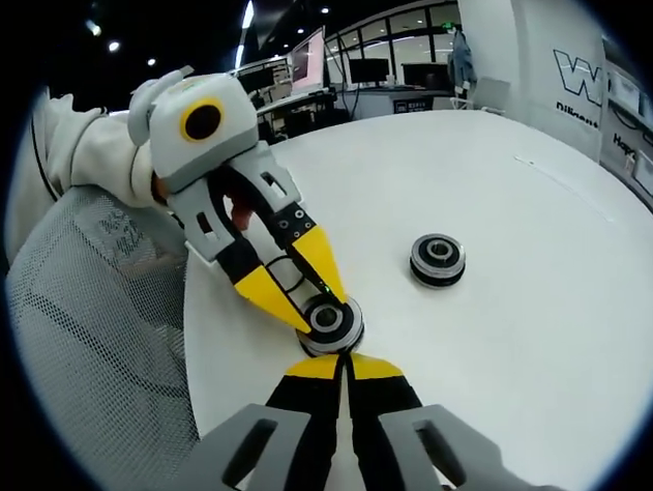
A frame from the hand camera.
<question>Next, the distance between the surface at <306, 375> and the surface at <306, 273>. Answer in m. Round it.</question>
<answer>about 0.07 meters</answer>
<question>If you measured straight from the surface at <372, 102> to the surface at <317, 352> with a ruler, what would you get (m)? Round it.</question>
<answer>about 2.37 meters</answer>
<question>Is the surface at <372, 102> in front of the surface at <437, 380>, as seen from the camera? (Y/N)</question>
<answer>N</answer>
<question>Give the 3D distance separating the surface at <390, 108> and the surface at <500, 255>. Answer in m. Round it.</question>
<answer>about 2.09 meters</answer>
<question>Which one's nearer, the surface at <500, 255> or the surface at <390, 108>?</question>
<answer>the surface at <500, 255></answer>
